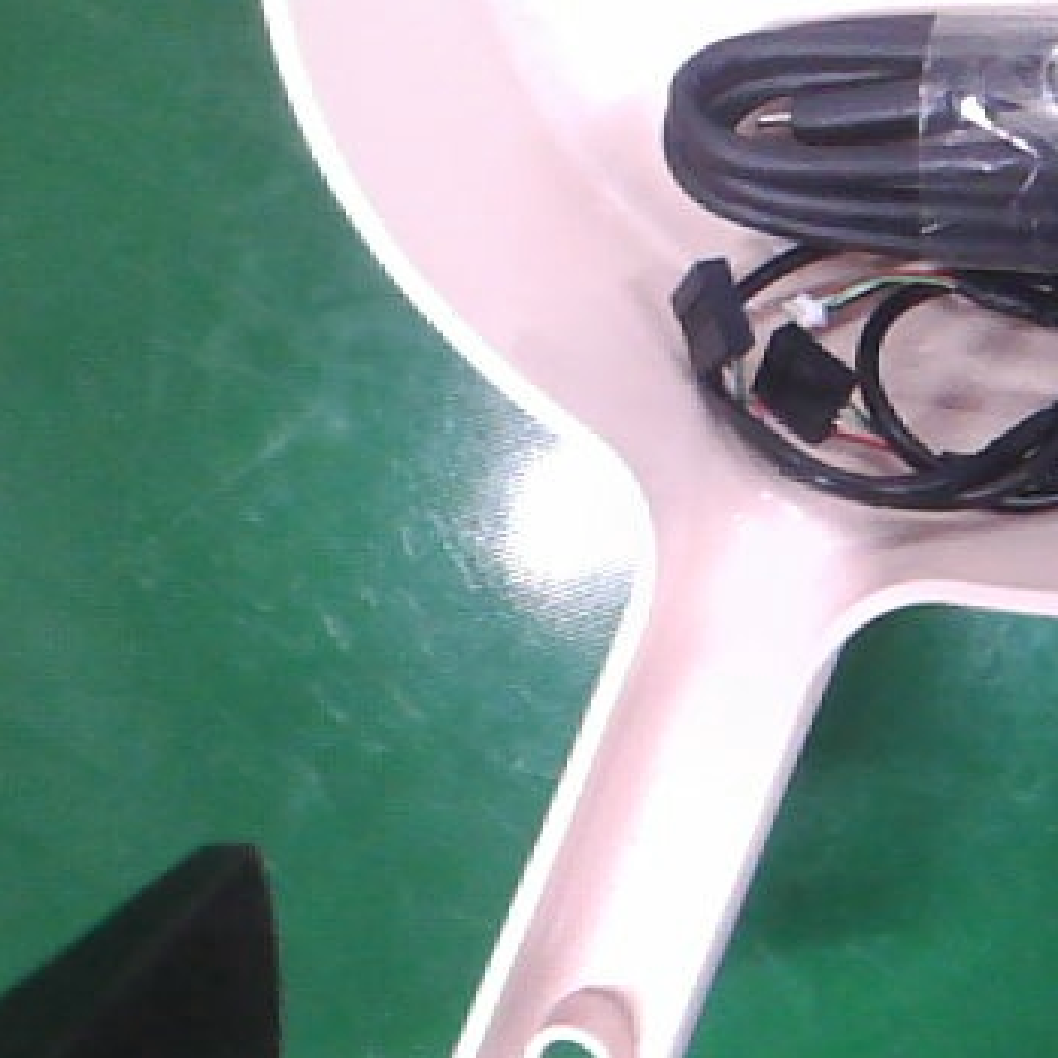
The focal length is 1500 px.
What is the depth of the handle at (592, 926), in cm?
20.8
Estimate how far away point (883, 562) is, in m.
0.201
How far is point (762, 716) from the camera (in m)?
0.205
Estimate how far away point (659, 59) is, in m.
0.250
